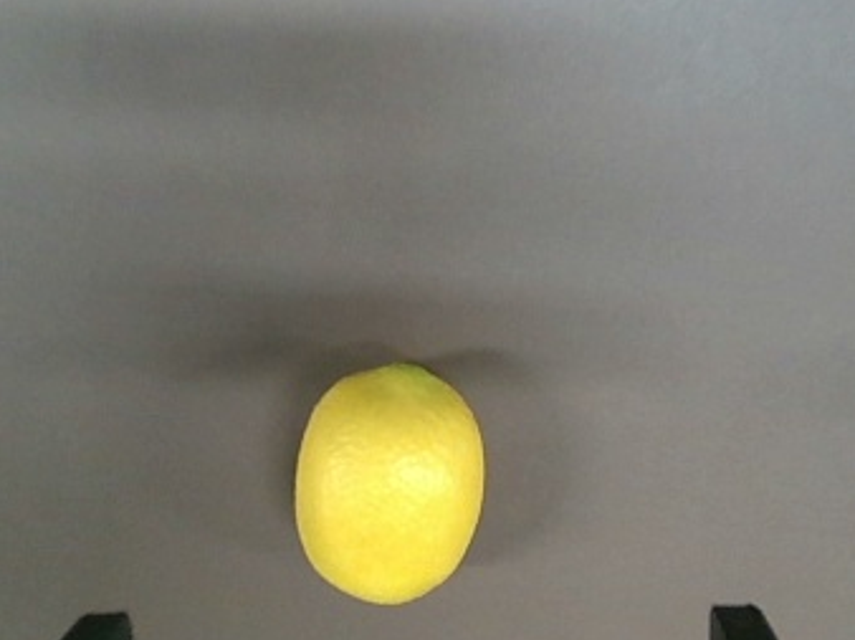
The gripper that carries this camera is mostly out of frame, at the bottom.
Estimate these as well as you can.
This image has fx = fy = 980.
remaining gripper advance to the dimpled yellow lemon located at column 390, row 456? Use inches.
It's 4.6 in.

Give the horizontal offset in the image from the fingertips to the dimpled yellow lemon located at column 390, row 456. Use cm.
I'd say 1.6 cm left.

